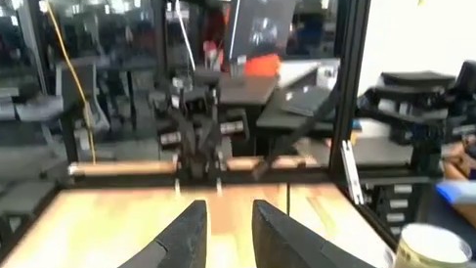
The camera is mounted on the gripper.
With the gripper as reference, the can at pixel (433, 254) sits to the right.
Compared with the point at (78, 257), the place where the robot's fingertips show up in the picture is higher.
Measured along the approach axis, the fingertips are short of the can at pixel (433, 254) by 8 inches.
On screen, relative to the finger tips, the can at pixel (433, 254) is lower.
